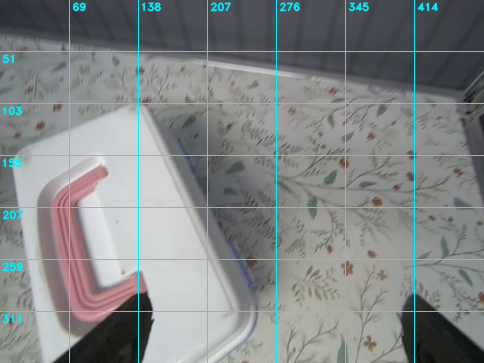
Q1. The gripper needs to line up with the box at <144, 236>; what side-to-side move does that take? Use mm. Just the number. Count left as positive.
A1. 111

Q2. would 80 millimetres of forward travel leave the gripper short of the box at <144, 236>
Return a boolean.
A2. True

